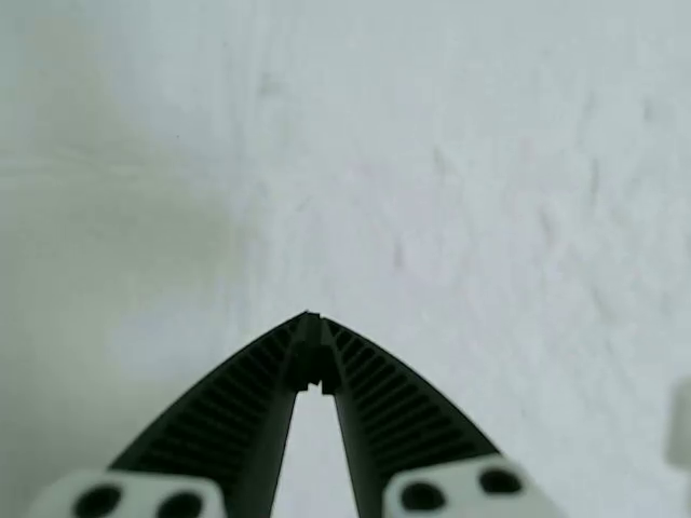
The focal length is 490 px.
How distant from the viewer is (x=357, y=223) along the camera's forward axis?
18.8 centimetres

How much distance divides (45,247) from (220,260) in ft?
0.24

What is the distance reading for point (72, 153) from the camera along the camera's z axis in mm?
197

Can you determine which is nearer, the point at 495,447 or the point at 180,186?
the point at 495,447

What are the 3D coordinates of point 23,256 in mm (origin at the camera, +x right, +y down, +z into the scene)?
(-131, -1, 200)

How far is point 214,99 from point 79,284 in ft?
0.30

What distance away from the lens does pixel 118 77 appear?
0.20m

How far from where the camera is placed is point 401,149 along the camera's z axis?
18.6cm

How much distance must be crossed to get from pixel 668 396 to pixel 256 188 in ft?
0.57

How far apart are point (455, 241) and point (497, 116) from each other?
49mm

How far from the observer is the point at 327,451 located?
19.1cm

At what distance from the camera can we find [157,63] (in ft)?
0.64

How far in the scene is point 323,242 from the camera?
7.45 inches

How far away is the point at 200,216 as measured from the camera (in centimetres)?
19.3

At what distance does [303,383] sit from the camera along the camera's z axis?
11.5cm

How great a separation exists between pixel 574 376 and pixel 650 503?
0.06 meters

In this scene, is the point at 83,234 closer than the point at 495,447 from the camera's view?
No

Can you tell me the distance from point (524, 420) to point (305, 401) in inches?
3.29

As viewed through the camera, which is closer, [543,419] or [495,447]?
[495,447]

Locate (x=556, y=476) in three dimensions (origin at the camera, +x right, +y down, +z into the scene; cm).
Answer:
(8.0, 8.2, 18.4)

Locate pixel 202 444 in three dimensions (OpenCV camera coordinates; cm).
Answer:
(-2.5, 3.2, 8.4)
